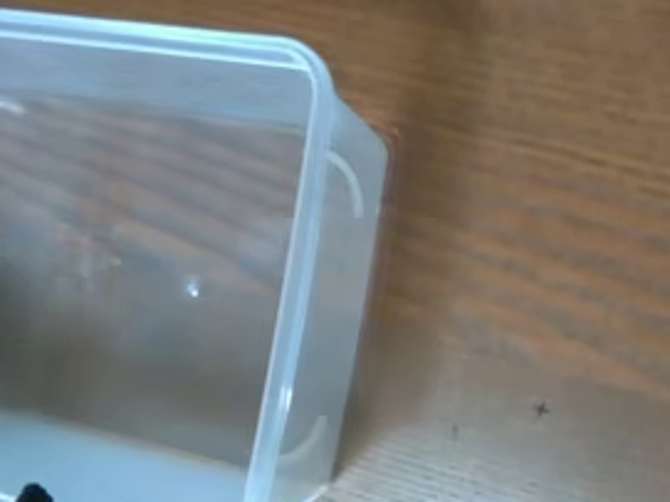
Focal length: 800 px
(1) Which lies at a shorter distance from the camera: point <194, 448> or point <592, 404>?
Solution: point <592, 404>
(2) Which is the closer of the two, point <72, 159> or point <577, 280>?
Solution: point <577, 280>
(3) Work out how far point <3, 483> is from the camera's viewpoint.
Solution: roughly 32.6 centimetres
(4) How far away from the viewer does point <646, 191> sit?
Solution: roughly 31.5 centimetres
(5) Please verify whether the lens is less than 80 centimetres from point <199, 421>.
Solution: yes
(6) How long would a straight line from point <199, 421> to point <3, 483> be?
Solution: roughly 8.8 centimetres
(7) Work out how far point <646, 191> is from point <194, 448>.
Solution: roughly 23.5 centimetres
